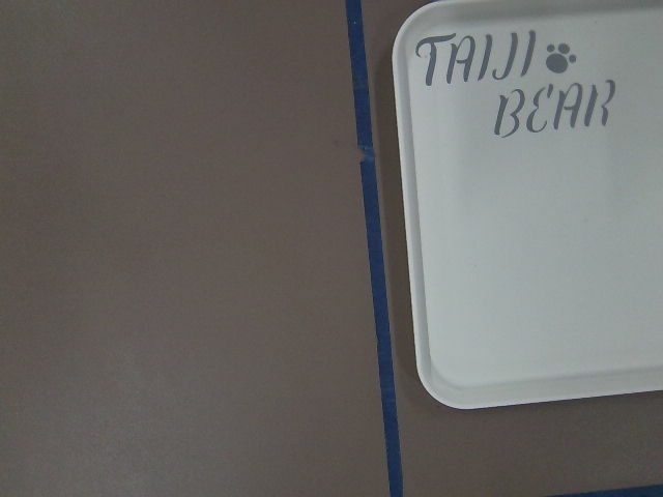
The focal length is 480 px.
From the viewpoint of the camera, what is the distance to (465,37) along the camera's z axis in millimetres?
313

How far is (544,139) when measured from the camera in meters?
0.320

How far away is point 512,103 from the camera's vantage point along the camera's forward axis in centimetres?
31.7

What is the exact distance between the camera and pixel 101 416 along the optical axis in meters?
0.342

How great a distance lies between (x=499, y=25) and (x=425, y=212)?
0.425 feet

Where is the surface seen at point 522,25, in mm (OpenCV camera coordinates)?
(123, -146, 311)

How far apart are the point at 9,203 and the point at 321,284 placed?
0.720 feet

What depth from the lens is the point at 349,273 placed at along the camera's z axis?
0.331 metres

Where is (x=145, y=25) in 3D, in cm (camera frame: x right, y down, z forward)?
(-12.2, -14.7, 31.4)

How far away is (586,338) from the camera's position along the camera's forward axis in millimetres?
333

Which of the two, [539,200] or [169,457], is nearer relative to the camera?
[539,200]

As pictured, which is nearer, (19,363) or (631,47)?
(631,47)

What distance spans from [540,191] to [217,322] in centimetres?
23.8

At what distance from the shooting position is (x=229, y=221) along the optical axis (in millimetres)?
328

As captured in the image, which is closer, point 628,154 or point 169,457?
point 628,154

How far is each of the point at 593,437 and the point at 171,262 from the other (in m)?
0.322

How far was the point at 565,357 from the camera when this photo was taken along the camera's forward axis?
1.097 ft

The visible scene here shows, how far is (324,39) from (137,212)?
170mm

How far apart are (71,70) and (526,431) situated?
15.65 inches

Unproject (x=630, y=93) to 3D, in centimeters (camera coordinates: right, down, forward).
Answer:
(19.7, -10.4, 31.6)

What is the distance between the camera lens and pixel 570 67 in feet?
1.032
